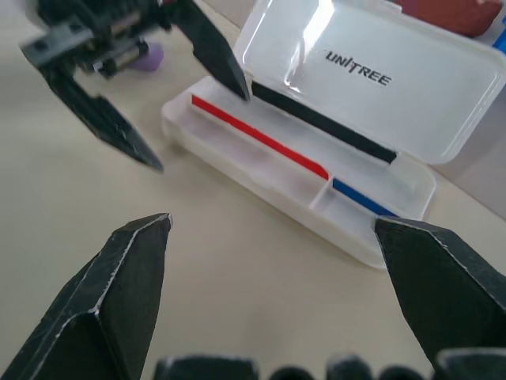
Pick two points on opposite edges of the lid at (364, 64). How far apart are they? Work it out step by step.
True span ≈ 19.5 cm
Opposite edges: (250, 15), (482, 116)
Span in pixels = √((482 − 250)² + (116 − 15)²) = 253 px
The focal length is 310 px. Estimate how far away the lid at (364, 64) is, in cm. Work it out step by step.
Depth = focal length × true span / span in pixels = 310 × 19.5 / 253 = 23.9 cm
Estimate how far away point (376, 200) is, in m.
0.21
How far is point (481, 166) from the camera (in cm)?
24.5
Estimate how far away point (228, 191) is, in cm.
20.9
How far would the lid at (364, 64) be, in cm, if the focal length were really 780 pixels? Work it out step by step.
Depth = focal length × true span / span in pixels = 780 × 19.5 / 253 = 60.1 cm
